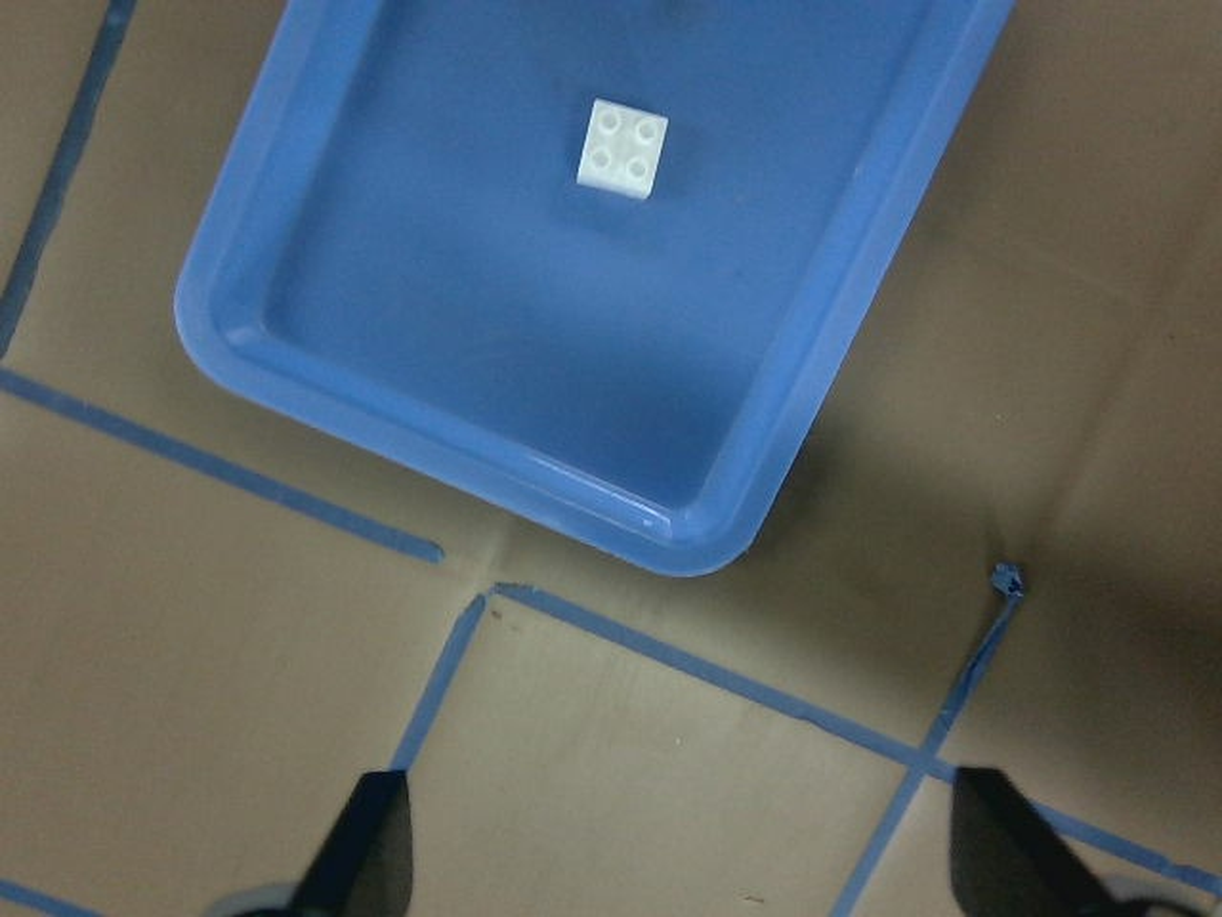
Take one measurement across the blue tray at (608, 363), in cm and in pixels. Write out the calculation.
Physical size: about 27.6 cm
Edges: (271, 46), (868, 301)
Apparent size = sqrt((868 - 271)^2 + (301 - 46)^2) = 649 px
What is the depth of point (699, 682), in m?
0.453
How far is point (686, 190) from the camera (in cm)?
41.0
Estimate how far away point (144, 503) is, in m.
0.422
